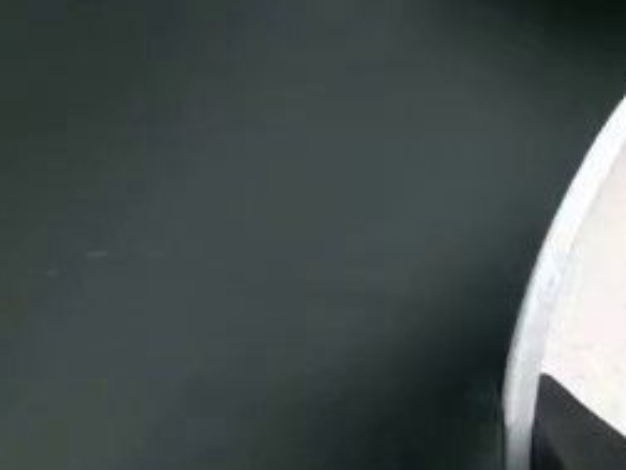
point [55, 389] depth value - 0.226 m
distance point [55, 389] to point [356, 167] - 0.103 m
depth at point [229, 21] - 0.251 m
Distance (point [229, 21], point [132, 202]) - 0.062 m
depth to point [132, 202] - 0.238 m
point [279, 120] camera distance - 0.244 m
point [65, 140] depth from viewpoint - 0.242 m
